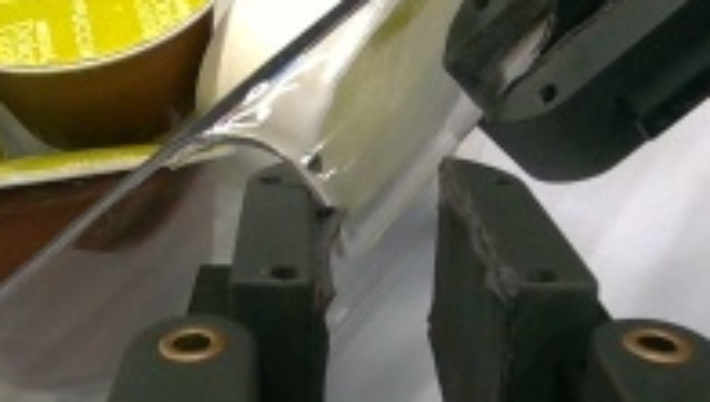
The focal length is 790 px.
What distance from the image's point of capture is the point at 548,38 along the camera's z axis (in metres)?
0.127

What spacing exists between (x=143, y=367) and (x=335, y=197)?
0.164ft

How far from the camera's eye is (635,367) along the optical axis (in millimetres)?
67

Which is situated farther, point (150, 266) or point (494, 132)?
point (494, 132)

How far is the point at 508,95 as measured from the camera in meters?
0.121

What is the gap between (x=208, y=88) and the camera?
0.124m

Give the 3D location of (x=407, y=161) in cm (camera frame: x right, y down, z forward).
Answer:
(0.8, -0.6, 12.7)

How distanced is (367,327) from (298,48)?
0.331 feet

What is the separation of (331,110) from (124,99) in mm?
32

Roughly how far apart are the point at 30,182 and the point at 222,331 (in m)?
0.042

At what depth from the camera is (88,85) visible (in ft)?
0.365

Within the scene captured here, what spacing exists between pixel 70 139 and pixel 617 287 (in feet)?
0.456

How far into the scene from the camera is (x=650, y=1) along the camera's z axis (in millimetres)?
111

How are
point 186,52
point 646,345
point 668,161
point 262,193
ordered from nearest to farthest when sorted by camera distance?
point 646,345 < point 262,193 < point 186,52 < point 668,161

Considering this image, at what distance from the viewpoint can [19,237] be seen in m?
0.098

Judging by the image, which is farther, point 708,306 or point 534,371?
point 708,306

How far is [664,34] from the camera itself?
11.1cm

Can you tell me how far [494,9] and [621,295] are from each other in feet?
0.337

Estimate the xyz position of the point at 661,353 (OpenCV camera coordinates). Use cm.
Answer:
(2.7, 1.3, 6.9)

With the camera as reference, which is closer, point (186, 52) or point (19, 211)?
point (19, 211)

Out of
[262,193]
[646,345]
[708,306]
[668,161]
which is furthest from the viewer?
[668,161]

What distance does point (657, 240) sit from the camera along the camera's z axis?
0.210 m

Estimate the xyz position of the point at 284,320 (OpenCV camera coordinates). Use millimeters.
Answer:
(-7, 11, 75)
